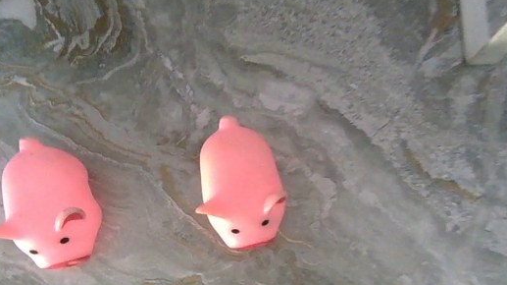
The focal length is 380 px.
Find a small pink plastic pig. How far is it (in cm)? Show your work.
Position in the image: (51, 207)
Edge pixels: (27, 255), (73, 156)
Size in pixels = √((73 - 27)² + (255 - 156)²) = 109 px
True size ≈ 4.0 cm
Depth = focal length · true size / size in pixels = 380 · 4.0 / 109 = 13.9 cm
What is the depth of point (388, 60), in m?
0.173
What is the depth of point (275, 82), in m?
0.171
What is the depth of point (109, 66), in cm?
17.3
